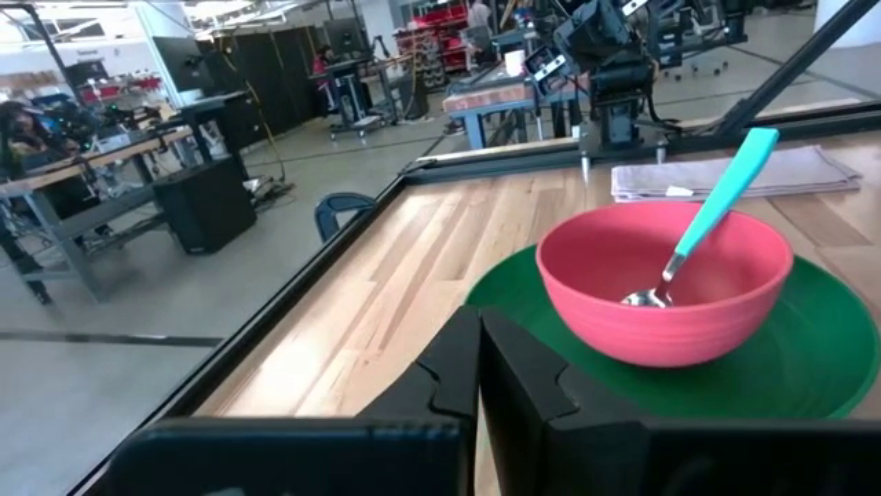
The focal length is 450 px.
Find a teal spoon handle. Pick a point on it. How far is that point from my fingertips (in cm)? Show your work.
Where the fingertips would meet: at (485, 329), depth ≈ 11.0 cm
Teal spoon handle: at (753, 152), depth ≈ 28.9 cm
Ahead = object depth − fingertip depth = 28.9 − 11.0 = 17.9 cm
Right of the fingertips ≈ 19.2 cm
Down from the fingertips ≈ -8.4 cm
Straight-line distance = √(ahead² + right² + down²) = √(17.9² + 19.2² + (-8.4)²) = 27.6 cm
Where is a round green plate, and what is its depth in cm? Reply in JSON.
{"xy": [800, 371], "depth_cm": 25.8}
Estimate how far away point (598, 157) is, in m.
0.686
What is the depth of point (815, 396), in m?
0.240
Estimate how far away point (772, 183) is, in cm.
47.4
